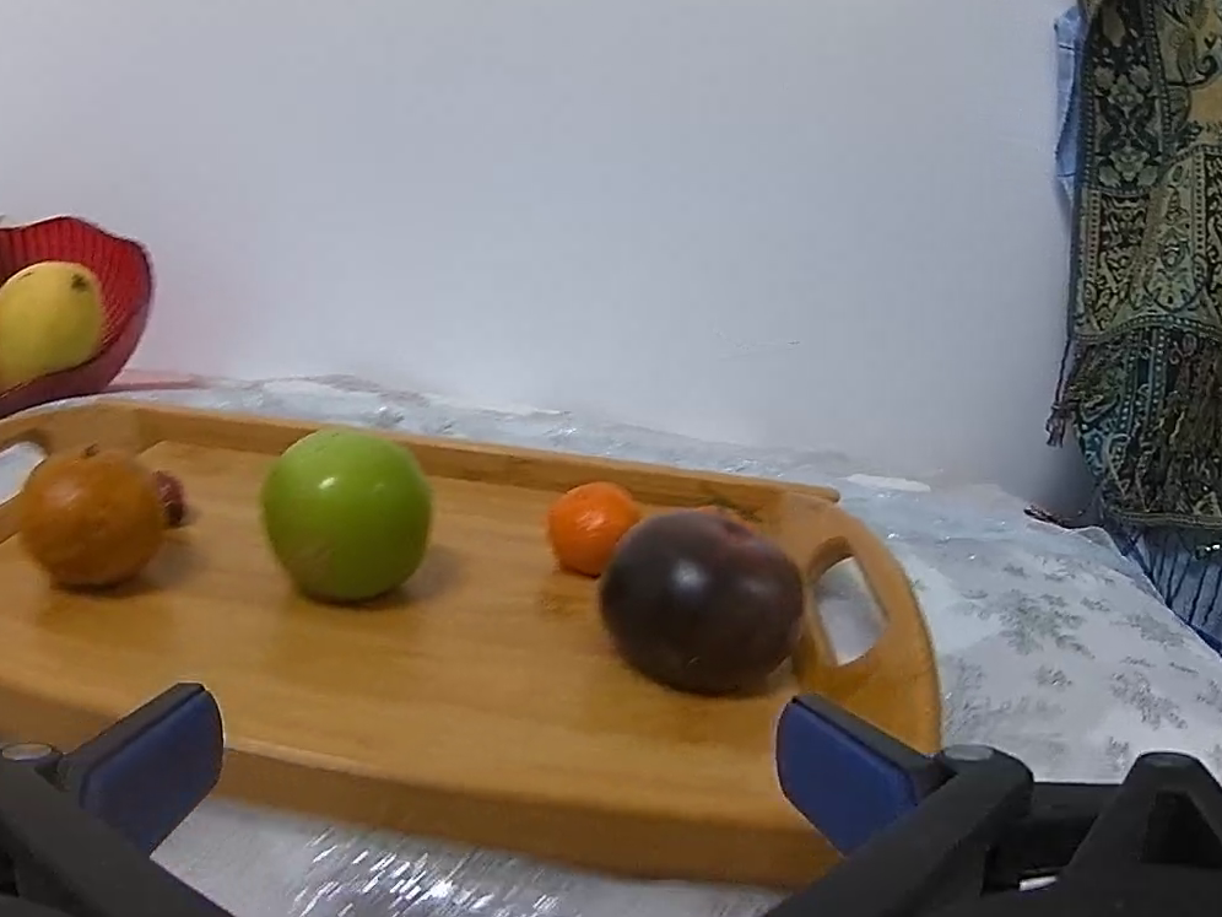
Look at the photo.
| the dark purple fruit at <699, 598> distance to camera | 0.26 meters |
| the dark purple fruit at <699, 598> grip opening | 0.06 meters |
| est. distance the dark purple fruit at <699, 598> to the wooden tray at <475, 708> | 0.07 meters |
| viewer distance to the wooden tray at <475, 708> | 0.26 meters |
